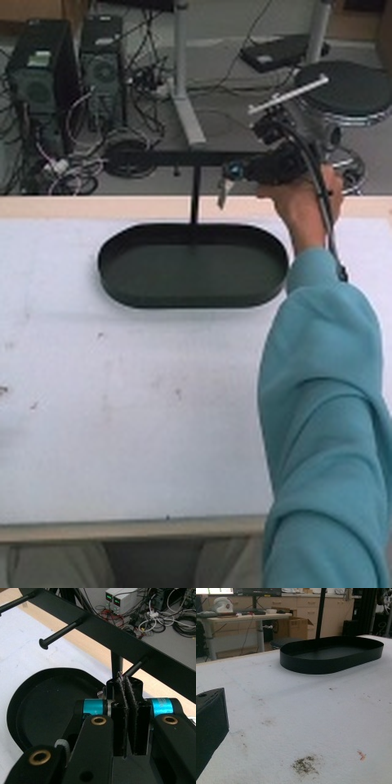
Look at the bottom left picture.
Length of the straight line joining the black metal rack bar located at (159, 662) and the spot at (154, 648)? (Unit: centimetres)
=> The 3D distance between the black metal rack bar located at (159, 662) and the spot at (154, 648) comes to 1.0 cm.
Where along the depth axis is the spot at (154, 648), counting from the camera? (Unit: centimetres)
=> The camera depth at the spot at (154, 648) is 11.8 cm.
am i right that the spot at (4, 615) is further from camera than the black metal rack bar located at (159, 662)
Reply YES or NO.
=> YES
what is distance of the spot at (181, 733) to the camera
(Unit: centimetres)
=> Along the camera's viewing axis, the spot at (181, 733) is 6.2 cm out.
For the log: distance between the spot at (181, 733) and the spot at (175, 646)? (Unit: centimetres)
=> Going straight from the spot at (181, 733) to the spot at (175, 646) covers 137.9 cm.
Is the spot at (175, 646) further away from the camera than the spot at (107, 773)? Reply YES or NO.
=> YES
